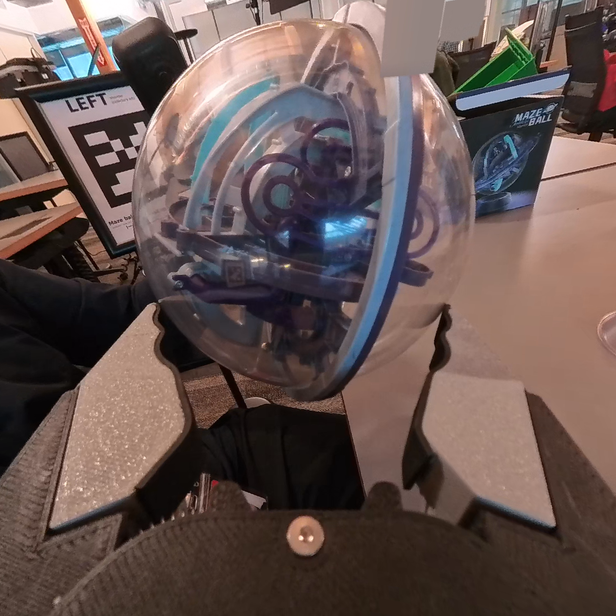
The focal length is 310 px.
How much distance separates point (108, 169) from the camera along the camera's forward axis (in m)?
0.626

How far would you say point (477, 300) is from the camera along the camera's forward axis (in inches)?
15.35

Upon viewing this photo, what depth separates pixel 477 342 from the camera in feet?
0.338

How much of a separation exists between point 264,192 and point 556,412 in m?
0.297

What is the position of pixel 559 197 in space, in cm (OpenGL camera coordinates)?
(46.5, 20.0, -58.6)

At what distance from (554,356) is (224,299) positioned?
0.336m

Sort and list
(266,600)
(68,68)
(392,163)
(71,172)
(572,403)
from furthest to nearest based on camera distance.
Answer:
(68,68) → (71,172) → (572,403) → (392,163) → (266,600)

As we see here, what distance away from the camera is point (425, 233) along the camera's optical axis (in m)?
0.098

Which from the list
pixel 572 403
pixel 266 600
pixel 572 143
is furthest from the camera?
pixel 572 143

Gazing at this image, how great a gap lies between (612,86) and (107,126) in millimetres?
2953

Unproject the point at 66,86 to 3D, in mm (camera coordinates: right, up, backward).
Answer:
(-446, 404, -584)

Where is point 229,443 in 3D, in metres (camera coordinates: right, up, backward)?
(-0.123, -0.213, -0.460)

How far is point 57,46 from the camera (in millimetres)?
4813

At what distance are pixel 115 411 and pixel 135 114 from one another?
758mm

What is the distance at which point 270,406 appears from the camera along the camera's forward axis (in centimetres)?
53.8

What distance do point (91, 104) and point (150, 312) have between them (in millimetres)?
716

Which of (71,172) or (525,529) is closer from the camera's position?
(525,529)

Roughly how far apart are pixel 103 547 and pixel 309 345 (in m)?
0.071

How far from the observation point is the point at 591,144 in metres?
0.790

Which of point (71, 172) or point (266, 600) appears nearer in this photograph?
point (266, 600)

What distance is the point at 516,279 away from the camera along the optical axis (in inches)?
16.23

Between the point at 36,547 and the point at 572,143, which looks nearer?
the point at 36,547

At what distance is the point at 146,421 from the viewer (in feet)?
0.234
